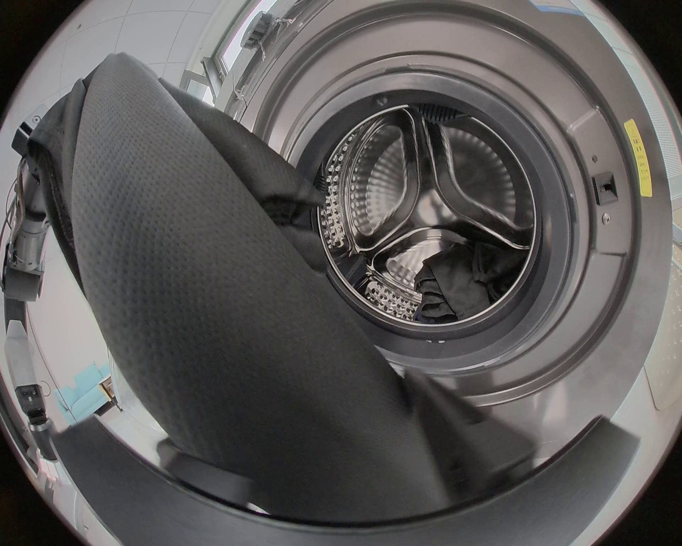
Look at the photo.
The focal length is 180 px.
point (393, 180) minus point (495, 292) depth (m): 0.170
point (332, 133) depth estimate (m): 0.170
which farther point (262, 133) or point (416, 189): point (416, 189)
